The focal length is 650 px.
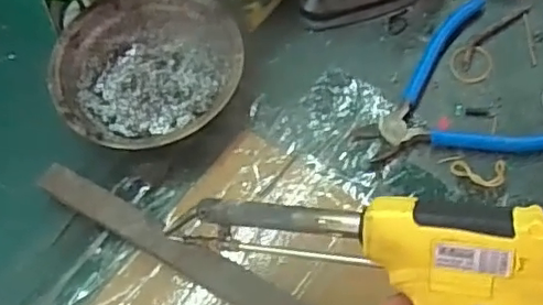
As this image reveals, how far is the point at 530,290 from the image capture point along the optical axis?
26.8cm

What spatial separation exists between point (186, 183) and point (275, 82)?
98 millimetres

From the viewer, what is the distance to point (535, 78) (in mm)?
444

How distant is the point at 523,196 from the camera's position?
405 mm

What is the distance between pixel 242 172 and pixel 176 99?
0.072 meters

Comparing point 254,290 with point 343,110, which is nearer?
point 254,290

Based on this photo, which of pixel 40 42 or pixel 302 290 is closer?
pixel 302 290

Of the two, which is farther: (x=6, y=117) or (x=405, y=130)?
(x=6, y=117)

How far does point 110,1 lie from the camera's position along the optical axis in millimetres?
475

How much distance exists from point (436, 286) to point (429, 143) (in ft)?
0.537

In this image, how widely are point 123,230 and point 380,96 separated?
195mm

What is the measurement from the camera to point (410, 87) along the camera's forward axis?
447 millimetres

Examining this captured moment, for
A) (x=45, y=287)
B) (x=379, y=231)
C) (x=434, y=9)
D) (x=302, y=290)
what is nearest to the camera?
(x=379, y=231)

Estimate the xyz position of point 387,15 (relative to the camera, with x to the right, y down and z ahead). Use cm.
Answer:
(8.6, -10.1, 48.3)

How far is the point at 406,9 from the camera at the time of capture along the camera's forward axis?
1.588ft

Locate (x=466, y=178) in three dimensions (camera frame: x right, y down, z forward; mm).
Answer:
(128, 17, 416)

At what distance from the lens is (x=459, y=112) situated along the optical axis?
1.448 feet

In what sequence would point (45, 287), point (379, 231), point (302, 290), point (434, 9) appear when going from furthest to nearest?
point (434, 9), point (45, 287), point (302, 290), point (379, 231)

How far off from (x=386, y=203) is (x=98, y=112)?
0.249 meters

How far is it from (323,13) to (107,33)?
0.513 feet

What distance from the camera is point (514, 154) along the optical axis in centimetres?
41.8

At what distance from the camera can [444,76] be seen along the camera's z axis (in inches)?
17.93

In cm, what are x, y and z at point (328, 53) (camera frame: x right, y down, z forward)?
(4.3, -7.2, 47.8)
